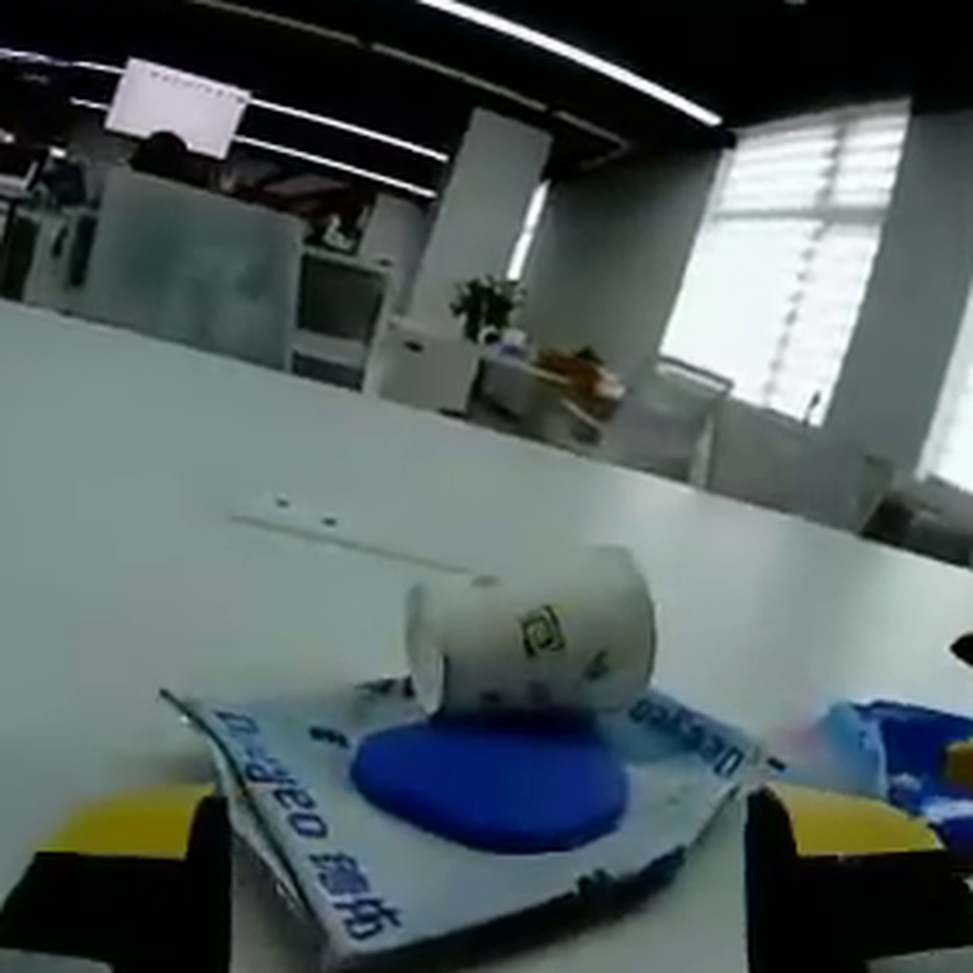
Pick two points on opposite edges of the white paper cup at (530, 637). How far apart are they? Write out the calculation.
True size: about 5.3 cm
Endpoints: (526, 577), (536, 716)
Size in pixels = sqrt((536 - 526)^2 + (716 - 577)^2) = 139 px
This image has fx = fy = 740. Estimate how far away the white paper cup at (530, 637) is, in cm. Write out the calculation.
Depth = focal length * true size / size in pixels = 740 * 5.3 / 139 = 28.2 cm
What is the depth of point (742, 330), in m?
3.930
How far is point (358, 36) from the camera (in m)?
4.727
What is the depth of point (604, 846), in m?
0.207
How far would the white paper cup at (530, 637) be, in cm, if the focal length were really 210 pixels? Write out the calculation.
Depth = focal length * true size / size in pixels = 210 * 5.3 / 139 = 8.0 cm
